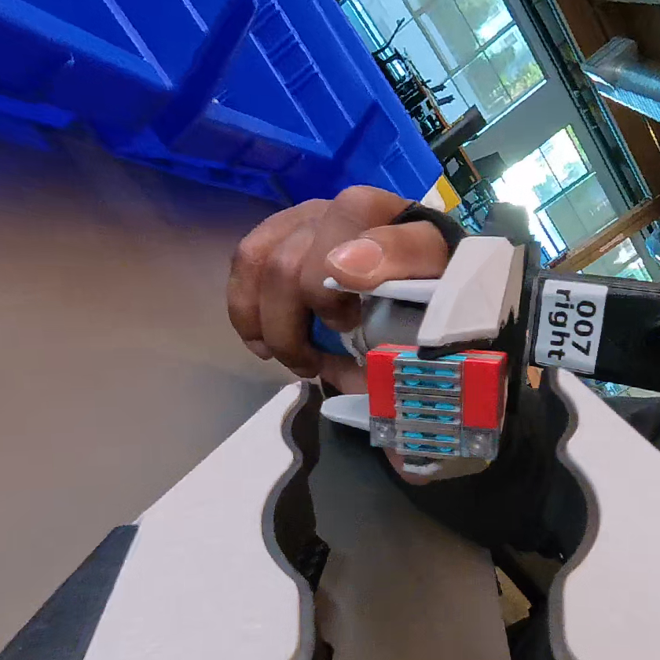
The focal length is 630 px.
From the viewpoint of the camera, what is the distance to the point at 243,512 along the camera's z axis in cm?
9.4

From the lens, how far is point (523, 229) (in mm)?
220

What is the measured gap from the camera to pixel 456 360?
141 mm

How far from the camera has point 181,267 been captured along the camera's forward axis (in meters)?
0.335

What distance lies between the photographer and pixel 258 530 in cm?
9.0

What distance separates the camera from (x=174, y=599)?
79 millimetres

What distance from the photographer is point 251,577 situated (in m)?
0.081
